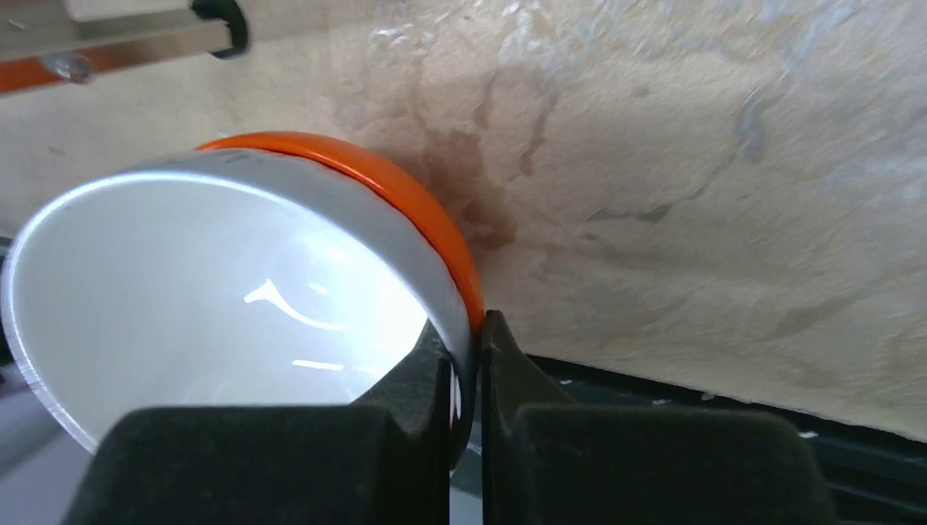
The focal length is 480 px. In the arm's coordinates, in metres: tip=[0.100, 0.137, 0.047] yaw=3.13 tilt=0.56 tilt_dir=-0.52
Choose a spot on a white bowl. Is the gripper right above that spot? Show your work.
White bowl: at (223, 279)
Where the gripper would land: (519, 255)
Gap right in the picture ≈ -0.075 m
Gap up in the picture ≈ 0.006 m, after correcting for the viewing angle (in raw pixels, the point is below the landing spot)
Picture right, in the arm's axes = (cos(yaw), sin(yaw)) = (cos(3.13), sin(3.13)) = (-1.000, 0.012)
Picture up, in the arm's axes = (-sin(yaw), cos(yaw)) = (-0.012, -1.000)
Move = gap right × picture right + gap up × picture up = -0.075 × (-1.000, 0.012) + 0.006 × (-0.012, -1.000) = (0.075, -0.007) m
Goal = tip + move = (0.100, 0.137) + (0.075, -0.007) = (0.175, 0.130) m
Length of the move = √(0.075² + (-0.007)²) = 0.075 m
Lined up (within 0.02 m)? 0.075 ≥ 0.02, so no
